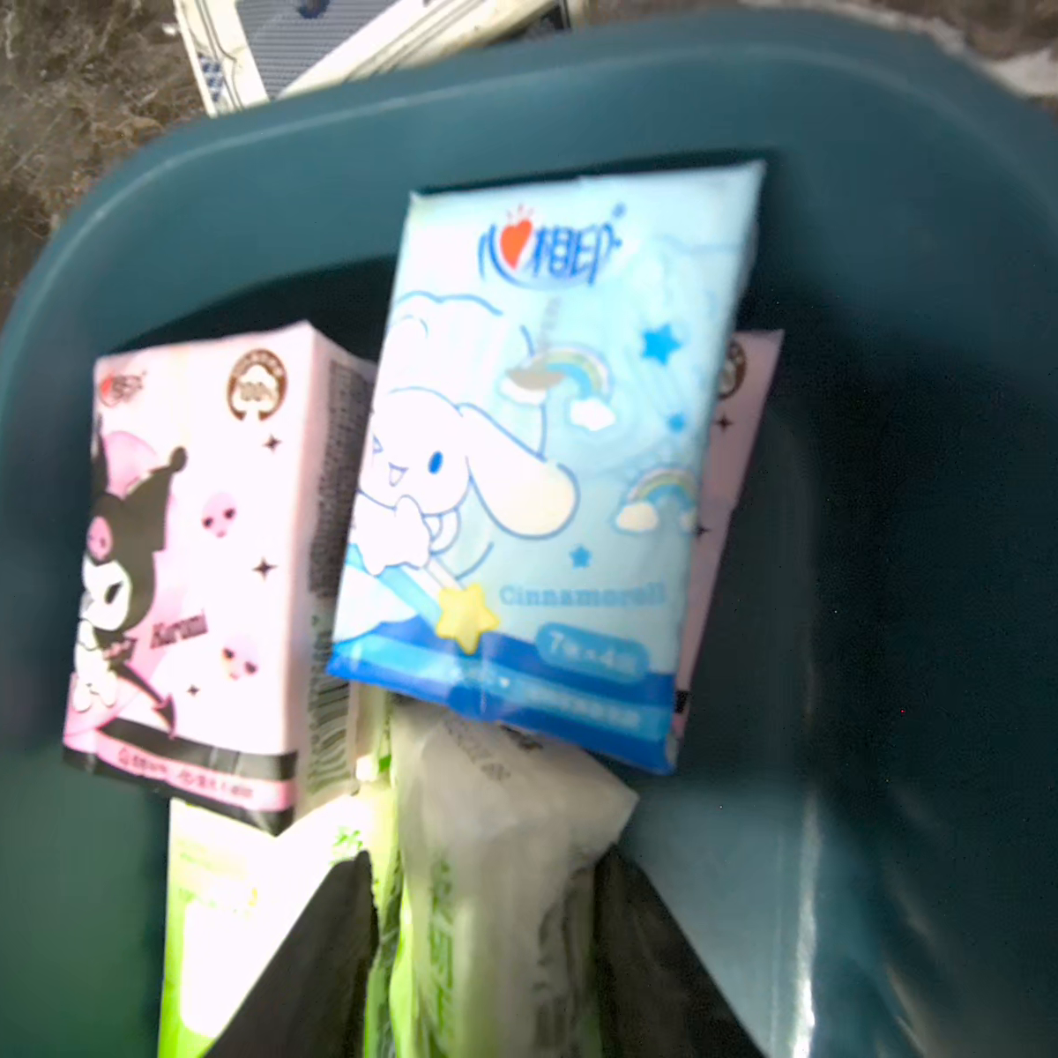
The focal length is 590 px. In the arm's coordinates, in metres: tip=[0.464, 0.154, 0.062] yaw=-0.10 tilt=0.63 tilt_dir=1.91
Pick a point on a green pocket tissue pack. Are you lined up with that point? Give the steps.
Green pocket tissue pack: pixel (488, 852)
Where the gripper would land, going straight down: (478, 882)
Gap right in the picture ≈ 0.008 m
Gap up in the picture ≈ 0.013 m
Picture right, in the arm's axes = (cos(yaw), sin(yaw)) = (cos(-0.10), sin(-0.10)) = (0.995, -0.100)
Picture up, in the arm's axes = (-sin(yaw), cos(yaw)) = (0.100, 0.995)
Move = gap right × picture right + gap up × picture up = 0.008 × (0.995, -0.100) + 0.013 × (0.100, 0.995) = (0.009, 0.012) m
Target = tip + move = (0.464, 0.154) + (0.009, 0.012) = (0.473, 0.166) m
Distance to move = √(0.009² + 0.012²) = 0.015 m
Lined up (within 0.02 m)? 0.015 < 0.02, so yes
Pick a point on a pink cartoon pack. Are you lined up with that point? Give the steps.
Pink cartoon pack: pixel (195, 567)
Where the gripper would land, going straight down: (478, 882)
Gap right in the picture ≈ -0.044 m
Gap up in the picture ≈ 0.046 m
Picture right, in the arm's axes = (cos(yaw), sin(yaw)) = (cos(-0.10), sin(-0.10)) = (0.995, -0.100)
Picture up, in the arm's axes = (-sin(yaw), cos(yaw)) = (0.100, 0.995)
Move = gap right × picture right + gap up × picture up = -0.044 × (0.995, -0.100) + 0.046 × (0.100, 0.995) = (-0.039, 0.050) m
Target = tip + move = (0.464, 0.154) + (-0.039, 0.050) = (0.425, 0.204) m
Distance to move = √((-0.039)² + 0.050²) = 0.063 m
Lined up (within 0.02 m)? 0.063 ≥ 0.02, so no
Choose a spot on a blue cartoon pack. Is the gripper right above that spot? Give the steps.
Blue cartoon pack: pixel (543, 459)
Where the gripper would land, going straight down: (478, 882)
Gap right in the picture ≈ 0.013 m
Gap up in the picture ≈ 0.060 m
Picture right, in the arm's axes = (cos(yaw), sin(yaw)) = (cos(-0.10), sin(-0.10)) = (0.995, -0.100)
Picture up, in the arm's axes = (-sin(yaw), cos(yaw)) = (0.100, 0.995)
Move = gap right × picture right + gap up × picture up = 0.013 × (0.995, -0.100) + 0.060 × (0.100, 0.995) = (0.019, 0.058) m
Target = tip + move = (0.464, 0.154) + (0.019, 0.058) = (0.483, 0.212) m
Distance to move = √(0.019² + 0.058²) = 0.061 m
Lined up (within 0.02 m)? 0.061 ≥ 0.02, so no
